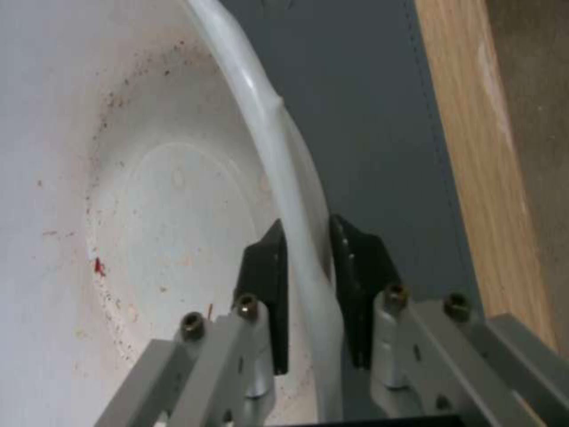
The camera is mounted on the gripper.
| pixel [93, 50] range from camera | 158 millimeters. |
| pixel [421, 238] distance from viewpoint | 154 millimeters. |
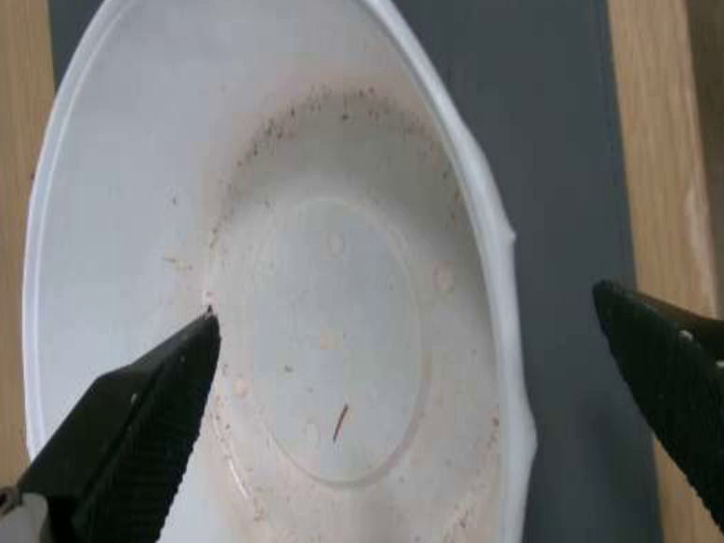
| pixel [349, 496] range from camera | 237 millimeters. |
| pixel [473, 514] distance from viewpoint | 200 millimeters. |
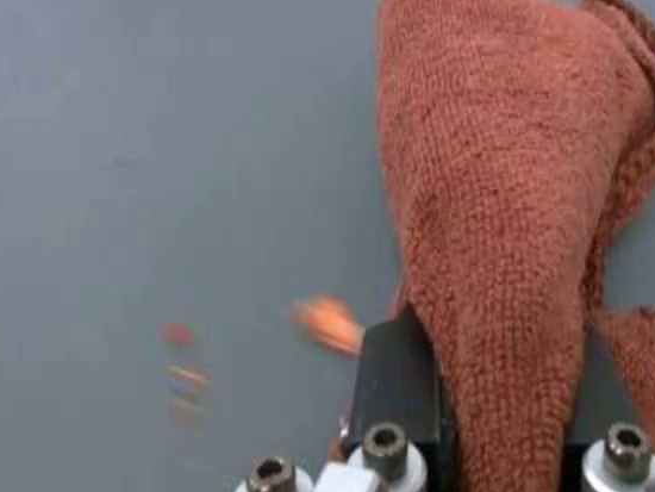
| pixel [38, 329] range from camera | 188 millimeters. |
| pixel [407, 336] distance from viewpoint | 114 millimeters. |
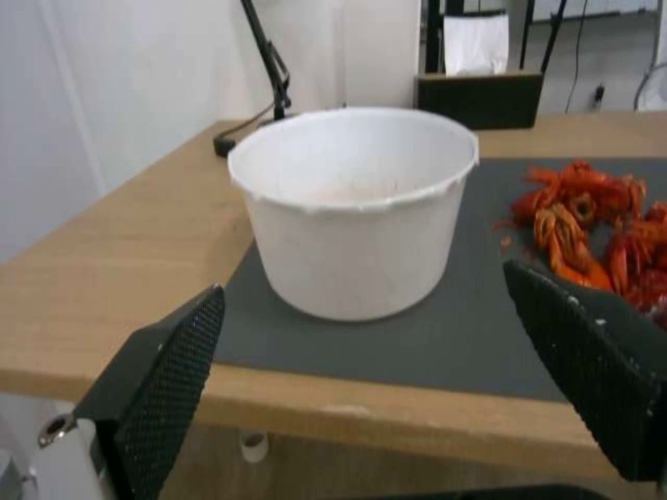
| pixel [317, 211] range from camera | 241 millimeters. |
| pixel [552, 160] distance from viewpoint | 528 millimeters. |
